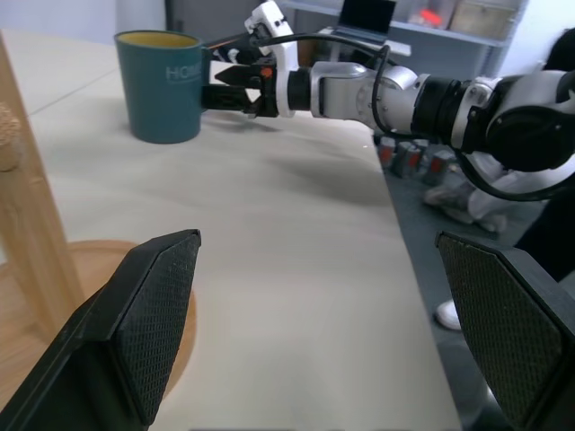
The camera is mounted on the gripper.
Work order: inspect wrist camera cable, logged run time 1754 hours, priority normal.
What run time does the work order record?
1754 hours
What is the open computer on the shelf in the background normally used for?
Computing, such as typing and running programs
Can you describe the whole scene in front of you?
Your two dark, textured gripper fingers frame a pale tabletop with a wooden stand on the left. Across the table, another robot arm in white and black reaches towards a teal cup-like container. Behind it are a shelf with a laptop and various items on the floor.
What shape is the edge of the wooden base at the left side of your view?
The wooden base has a rounded, curved edge.
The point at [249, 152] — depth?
15.7 inches.
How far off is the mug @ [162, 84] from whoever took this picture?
13.5 inches.
